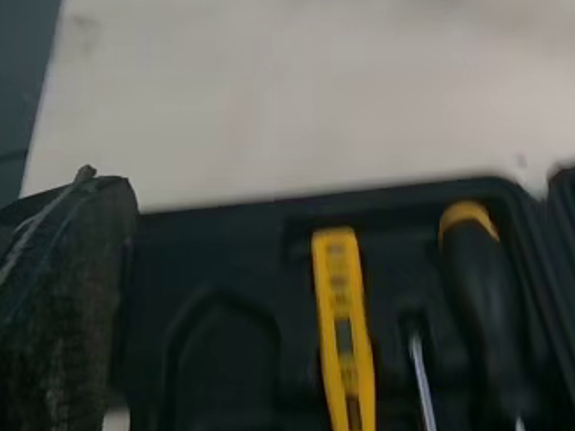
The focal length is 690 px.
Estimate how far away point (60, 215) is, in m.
0.075
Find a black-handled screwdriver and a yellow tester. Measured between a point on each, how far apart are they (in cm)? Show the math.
Black-handled screwdriver: at (477, 273), depth ≈ 24.6 cm
Yellow tester: at (336, 259), depth ≈ 25.3 cm
Difference in the image plane ≈ 5.0 cm
Depth difference = 25.3 - 24.6 = 0.7 cm
Total distance = sqrt(difference in the image plane^2 + depth difference^2) = sqrt(5.0^2 + 0.7^2) = 5.0 cm
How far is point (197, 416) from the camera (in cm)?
22.9
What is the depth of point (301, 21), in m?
0.397
